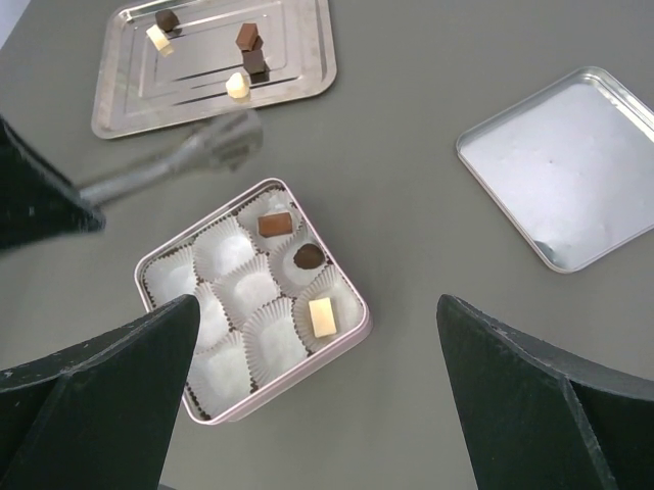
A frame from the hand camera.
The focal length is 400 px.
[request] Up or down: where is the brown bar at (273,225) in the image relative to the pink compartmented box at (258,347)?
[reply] up
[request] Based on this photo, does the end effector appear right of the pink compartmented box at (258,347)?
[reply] yes
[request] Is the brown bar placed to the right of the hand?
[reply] no
